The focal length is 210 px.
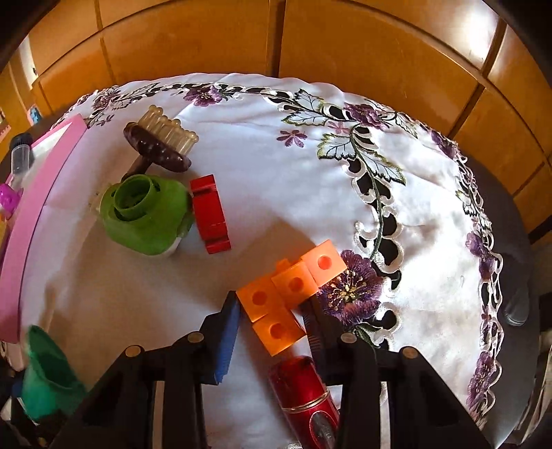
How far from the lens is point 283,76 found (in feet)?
0.975

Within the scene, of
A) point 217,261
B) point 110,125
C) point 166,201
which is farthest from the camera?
point 110,125

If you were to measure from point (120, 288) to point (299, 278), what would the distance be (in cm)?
11.7

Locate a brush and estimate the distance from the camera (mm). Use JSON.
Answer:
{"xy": [159, 145], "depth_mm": 116}

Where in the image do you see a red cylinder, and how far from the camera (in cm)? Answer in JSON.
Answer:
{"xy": [304, 390], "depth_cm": 8.2}

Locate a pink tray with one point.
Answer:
[31,221]

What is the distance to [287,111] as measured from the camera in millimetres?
208

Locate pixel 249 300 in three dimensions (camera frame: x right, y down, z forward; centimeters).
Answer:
(-1.1, 3.0, 10.5)

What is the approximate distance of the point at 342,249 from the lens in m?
0.141

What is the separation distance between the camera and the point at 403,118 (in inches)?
9.35

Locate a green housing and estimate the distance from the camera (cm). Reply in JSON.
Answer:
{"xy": [145, 214], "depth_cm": 10.3}

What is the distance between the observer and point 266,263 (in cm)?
13.4

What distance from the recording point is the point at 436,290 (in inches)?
5.15

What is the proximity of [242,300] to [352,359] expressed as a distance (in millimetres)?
62

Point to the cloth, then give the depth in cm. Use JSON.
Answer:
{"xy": [259, 145], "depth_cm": 18.0}

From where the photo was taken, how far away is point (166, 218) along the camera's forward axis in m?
0.109

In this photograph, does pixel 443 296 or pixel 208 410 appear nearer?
pixel 208 410

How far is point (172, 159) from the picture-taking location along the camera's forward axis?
0.128 m

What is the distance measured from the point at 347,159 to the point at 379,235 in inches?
3.22

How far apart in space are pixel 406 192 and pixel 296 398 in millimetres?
193

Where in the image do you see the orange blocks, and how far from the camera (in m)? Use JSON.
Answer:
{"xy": [288, 294], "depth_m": 0.105}

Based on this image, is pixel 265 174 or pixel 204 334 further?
pixel 265 174

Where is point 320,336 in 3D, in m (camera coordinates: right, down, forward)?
(0.021, 0.040, 0.081)
